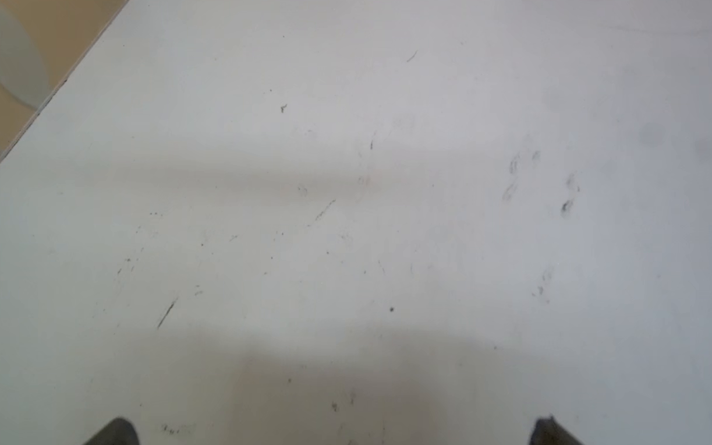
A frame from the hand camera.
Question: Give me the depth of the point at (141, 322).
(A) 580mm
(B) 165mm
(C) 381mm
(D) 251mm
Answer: B

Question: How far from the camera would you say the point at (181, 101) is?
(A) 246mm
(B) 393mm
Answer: A

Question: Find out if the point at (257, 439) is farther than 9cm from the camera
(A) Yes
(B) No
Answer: A

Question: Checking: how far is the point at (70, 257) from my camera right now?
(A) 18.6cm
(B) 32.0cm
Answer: A

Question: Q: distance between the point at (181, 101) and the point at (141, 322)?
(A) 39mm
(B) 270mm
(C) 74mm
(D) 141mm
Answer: D

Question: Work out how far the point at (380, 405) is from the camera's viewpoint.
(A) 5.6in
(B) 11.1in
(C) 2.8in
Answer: A

